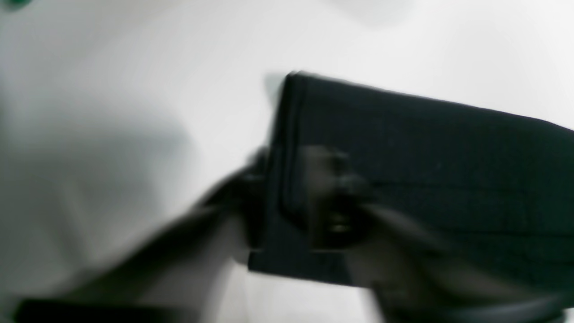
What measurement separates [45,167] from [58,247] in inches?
2.64

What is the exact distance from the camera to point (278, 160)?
0.627 ft

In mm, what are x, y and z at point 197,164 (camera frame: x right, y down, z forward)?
(-80, 1, 207)

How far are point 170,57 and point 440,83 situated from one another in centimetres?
26.7

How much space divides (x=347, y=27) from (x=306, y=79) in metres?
0.090

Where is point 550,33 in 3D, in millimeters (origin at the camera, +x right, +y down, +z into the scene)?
(302, -153, 277)

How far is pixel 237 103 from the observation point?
22.4 cm

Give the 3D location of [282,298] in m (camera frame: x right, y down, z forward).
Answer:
(-0.007, 0.103, 0.186)

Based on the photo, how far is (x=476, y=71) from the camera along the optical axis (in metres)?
0.254

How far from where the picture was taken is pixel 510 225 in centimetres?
19.5

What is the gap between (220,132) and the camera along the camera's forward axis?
0.707 feet

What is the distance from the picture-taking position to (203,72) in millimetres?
229

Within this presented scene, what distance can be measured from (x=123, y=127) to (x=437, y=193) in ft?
0.881

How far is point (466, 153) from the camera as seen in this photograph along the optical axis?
207mm

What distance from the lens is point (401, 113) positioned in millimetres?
210

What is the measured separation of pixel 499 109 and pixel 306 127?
20.7 cm

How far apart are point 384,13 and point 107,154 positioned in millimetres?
305

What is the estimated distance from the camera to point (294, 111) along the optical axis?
0.202m
